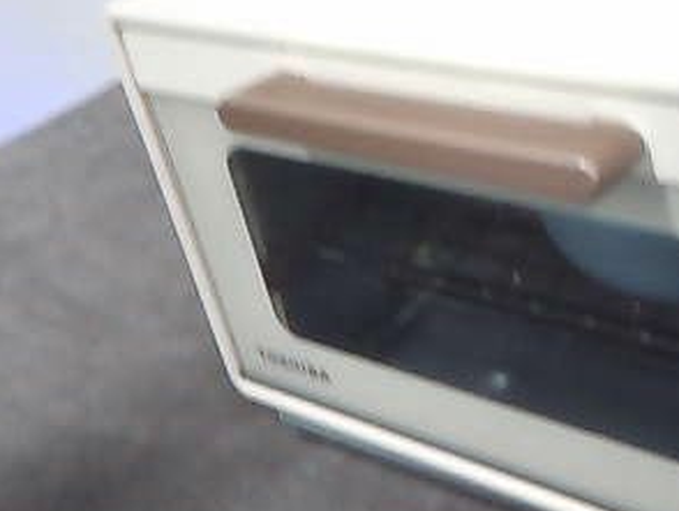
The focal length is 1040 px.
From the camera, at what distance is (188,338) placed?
22.74 inches

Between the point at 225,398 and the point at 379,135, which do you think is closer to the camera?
the point at 379,135

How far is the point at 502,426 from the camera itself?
381 millimetres

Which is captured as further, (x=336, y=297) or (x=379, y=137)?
(x=336, y=297)

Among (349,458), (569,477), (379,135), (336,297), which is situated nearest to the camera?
(379,135)

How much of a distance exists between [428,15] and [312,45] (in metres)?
0.037

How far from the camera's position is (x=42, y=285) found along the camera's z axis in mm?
663

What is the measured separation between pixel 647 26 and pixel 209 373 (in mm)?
324

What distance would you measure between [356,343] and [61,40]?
2.196 feet

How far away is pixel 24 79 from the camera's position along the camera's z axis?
105.4cm

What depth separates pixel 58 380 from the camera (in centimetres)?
57.0

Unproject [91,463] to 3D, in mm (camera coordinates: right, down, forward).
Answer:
(-116, 98, 503)

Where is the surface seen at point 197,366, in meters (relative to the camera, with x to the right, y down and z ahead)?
(-0.074, 0.058, 0.554)

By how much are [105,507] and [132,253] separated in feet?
0.762

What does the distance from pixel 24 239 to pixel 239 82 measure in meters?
0.405

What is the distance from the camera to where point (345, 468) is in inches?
18.17

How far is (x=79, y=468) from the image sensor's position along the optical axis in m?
0.501

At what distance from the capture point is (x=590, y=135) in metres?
0.270

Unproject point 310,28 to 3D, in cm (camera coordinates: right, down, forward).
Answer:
(-0.8, -7.0, 33.3)

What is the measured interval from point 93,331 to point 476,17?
0.356m

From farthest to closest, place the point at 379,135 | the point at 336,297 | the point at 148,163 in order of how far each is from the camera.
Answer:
the point at 148,163 > the point at 336,297 > the point at 379,135

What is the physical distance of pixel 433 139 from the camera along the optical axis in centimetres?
28.7

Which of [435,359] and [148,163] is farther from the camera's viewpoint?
[148,163]
